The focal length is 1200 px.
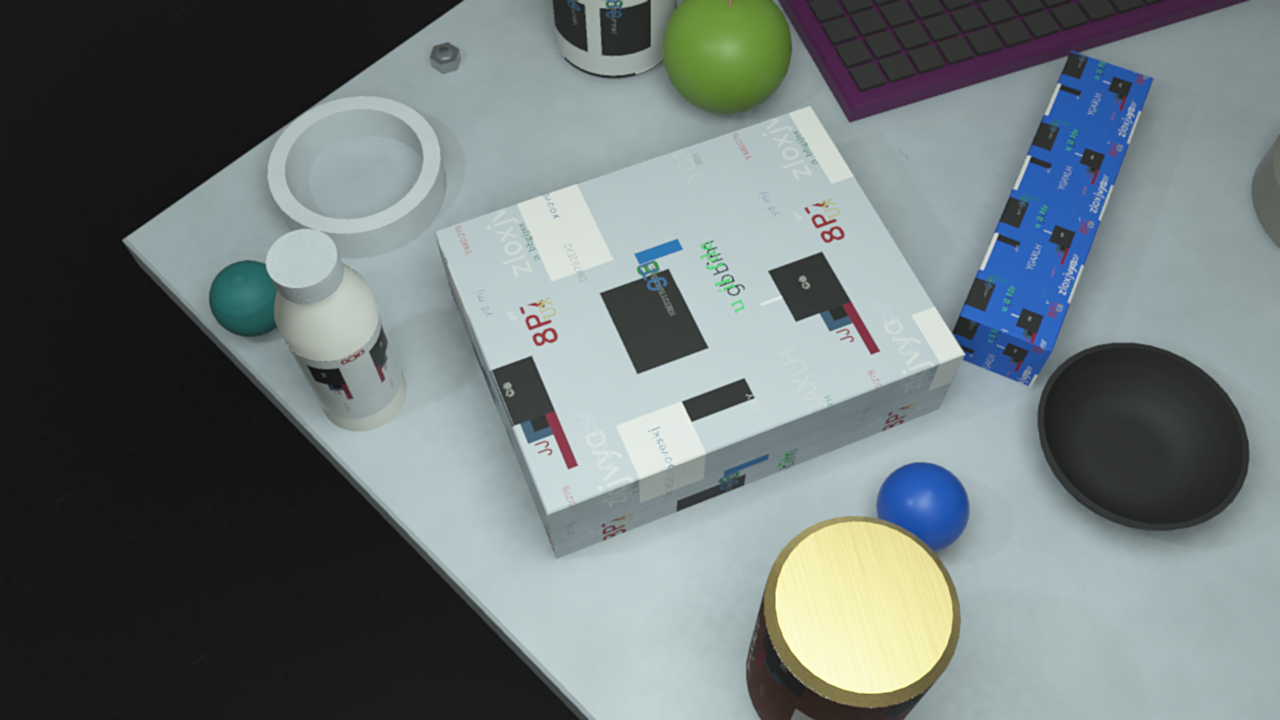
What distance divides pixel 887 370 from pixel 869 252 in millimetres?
65

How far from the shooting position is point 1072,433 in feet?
1.970

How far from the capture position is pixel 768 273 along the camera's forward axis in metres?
0.582

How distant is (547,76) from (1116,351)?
0.358 metres

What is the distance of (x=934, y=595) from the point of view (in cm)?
45.3

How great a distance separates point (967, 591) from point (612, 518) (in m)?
0.171

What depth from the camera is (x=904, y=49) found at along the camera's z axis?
0.709 m

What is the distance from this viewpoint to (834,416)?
562 mm

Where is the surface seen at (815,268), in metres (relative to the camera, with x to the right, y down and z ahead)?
(0.085, -0.044, 0.584)

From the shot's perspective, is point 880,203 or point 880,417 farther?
point 880,203

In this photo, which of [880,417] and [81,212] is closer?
[880,417]

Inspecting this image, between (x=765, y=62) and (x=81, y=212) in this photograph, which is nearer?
(x=765, y=62)

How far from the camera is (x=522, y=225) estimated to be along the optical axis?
597 mm

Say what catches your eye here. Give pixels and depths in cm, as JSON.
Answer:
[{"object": "ball", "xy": [925, 503], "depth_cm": 54.3}, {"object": "can", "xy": [851, 624], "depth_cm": 44.8}]

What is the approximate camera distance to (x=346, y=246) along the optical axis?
64.9 cm

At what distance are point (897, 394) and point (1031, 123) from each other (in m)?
0.228

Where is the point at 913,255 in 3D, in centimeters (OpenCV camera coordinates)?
(14.9, -5.7, 65.7)

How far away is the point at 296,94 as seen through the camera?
1.766 m
